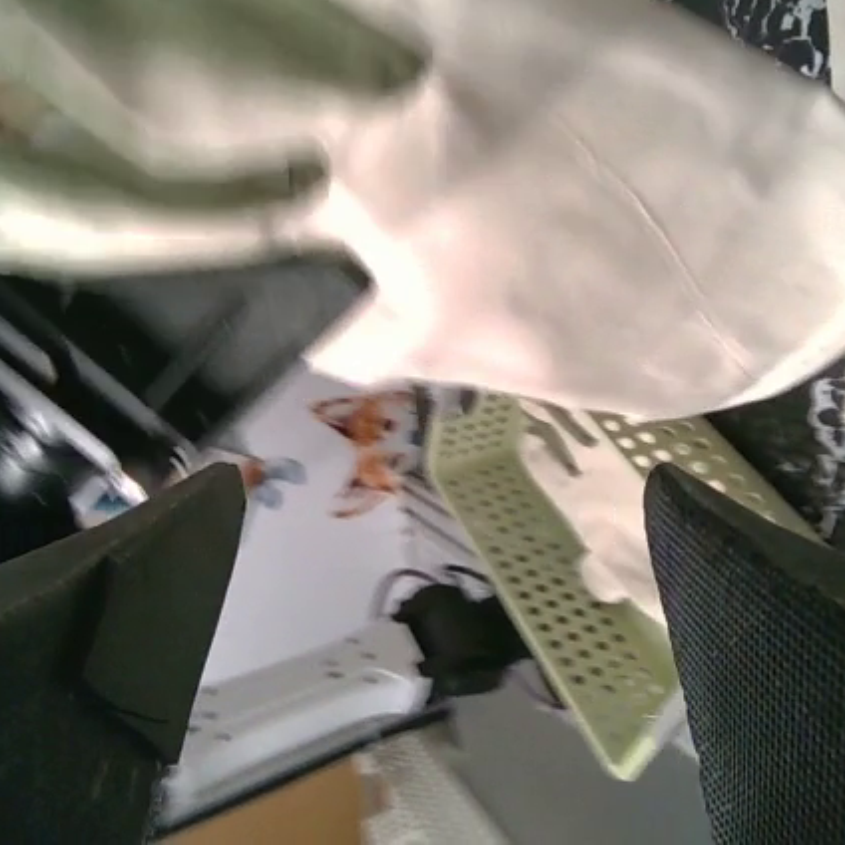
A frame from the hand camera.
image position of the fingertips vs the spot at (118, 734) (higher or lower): higher
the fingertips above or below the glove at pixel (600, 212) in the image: below
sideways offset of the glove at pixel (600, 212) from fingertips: right 38mm
